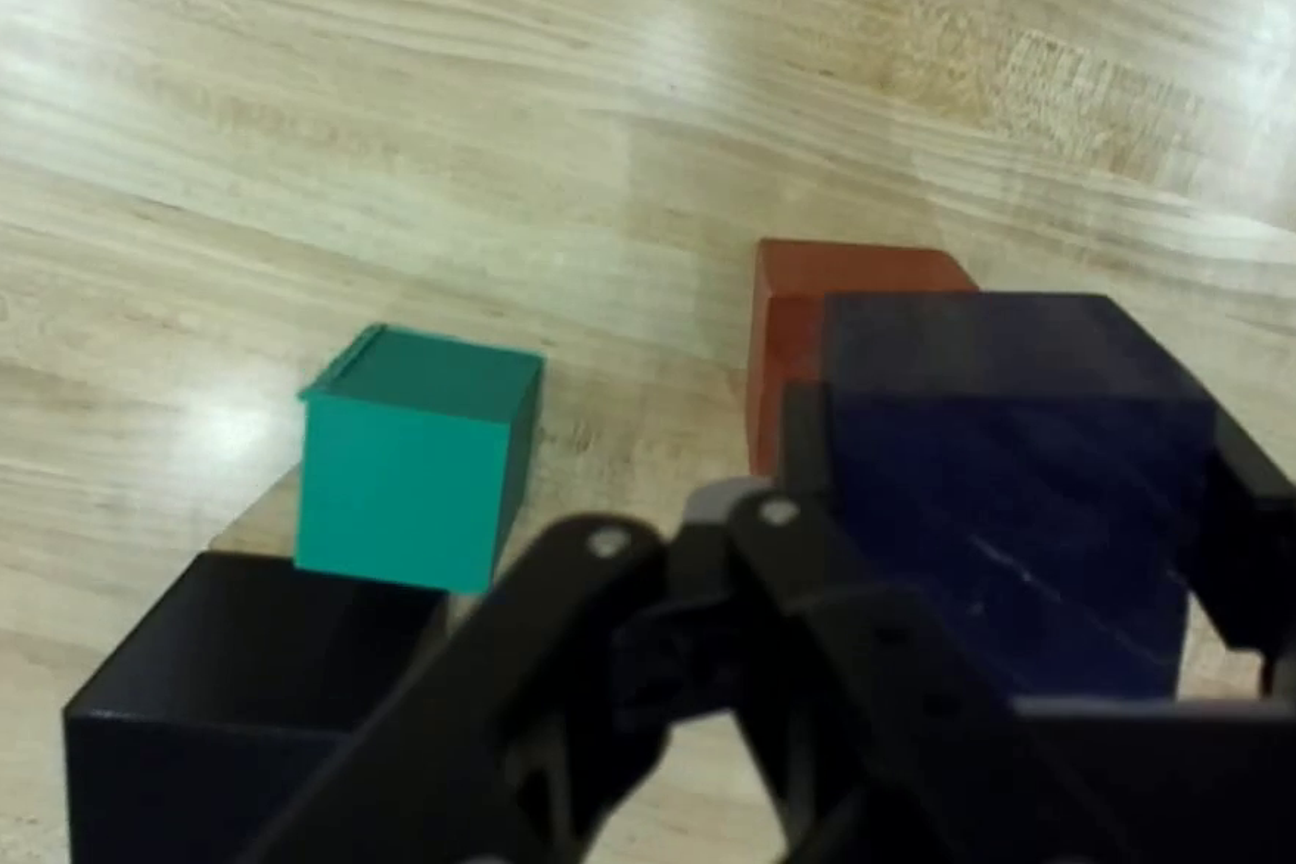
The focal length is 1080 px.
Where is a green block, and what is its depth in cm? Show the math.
Location: (423, 401)
Endpoints: (392, 582), (430, 335)
Size in the image = √((430 - 392)² + (582 - 335)²) = 250 px
Real size ≈ 6.1 cm
Distance = focal length · real size / size in the image = 1080 · 6.1 / 250 = 26.4 cm
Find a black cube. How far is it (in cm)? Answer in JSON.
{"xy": [266, 655], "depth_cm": 25.6}
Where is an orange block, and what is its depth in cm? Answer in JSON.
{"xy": [804, 269], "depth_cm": 25.4}
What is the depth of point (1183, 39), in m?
0.265
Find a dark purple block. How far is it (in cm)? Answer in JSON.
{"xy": [1019, 419], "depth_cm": 13.8}
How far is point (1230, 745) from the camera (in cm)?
9.1
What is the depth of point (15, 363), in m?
0.275
